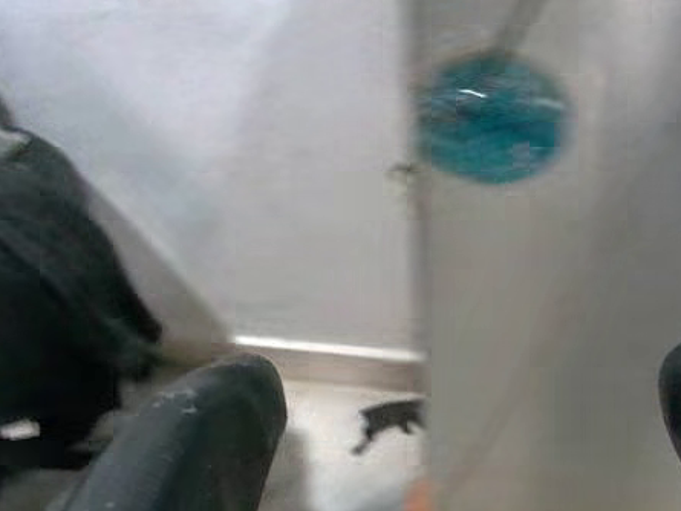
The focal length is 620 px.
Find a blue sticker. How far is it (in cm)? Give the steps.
Position in the image: (490, 113)
Edge pixels: (420, 118), (566, 118)
Size in pixels = 566 − 420 = 146 px
True size ≈ 7.5 cm
Distance = focal length × true size / size in pixels = 620 × 7.5 / 146 = 31.8 cm
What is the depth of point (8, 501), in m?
0.884
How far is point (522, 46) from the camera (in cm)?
29.6
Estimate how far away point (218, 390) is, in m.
0.081
